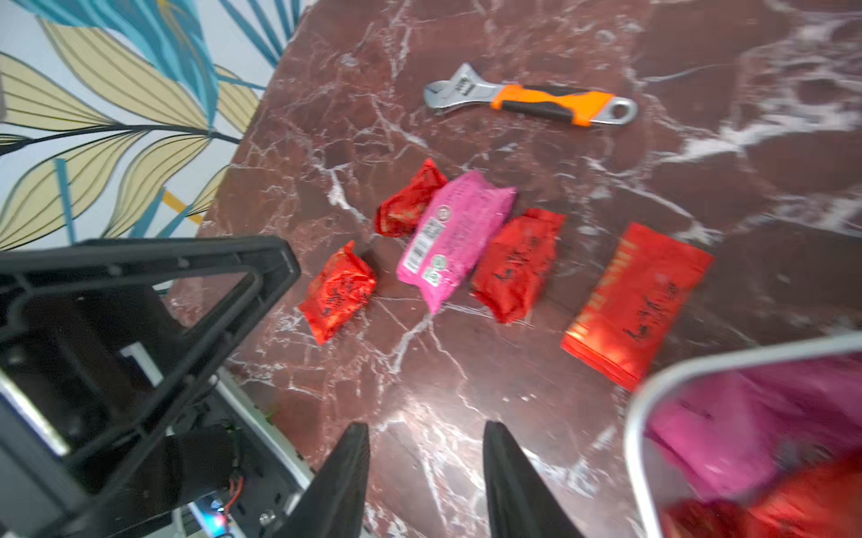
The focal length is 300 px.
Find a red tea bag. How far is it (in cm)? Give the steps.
Position in the image: (513, 267)
Endpoints: (493, 312), (540, 209)
Span in pixels = √((540 − 493)² + (312 − 209)²) = 113 px
Real span ≈ 8.6 cm
Distance = focal length × real span / span in pixels = 300 × 8.6 / 113 = 22.8 cm
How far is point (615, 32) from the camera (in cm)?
27.8
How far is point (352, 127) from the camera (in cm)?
38.1
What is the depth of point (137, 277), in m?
0.087
